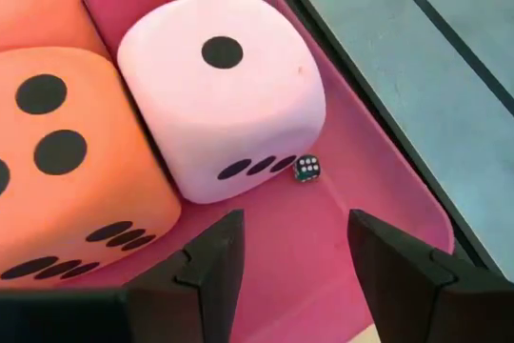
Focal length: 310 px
jaw alignment to the orange die located at [46, 162]: left: 9.3 cm; up: 1.9 cm
hand-cam up/down offset from the tool axis to the pink die located at [221, 95]: up: 4.0 cm
lateral correction for the pink die located at [221, 95]: left
the tiny dark die located at [306, 169] lateral offset from jaws: right: 1.1 cm
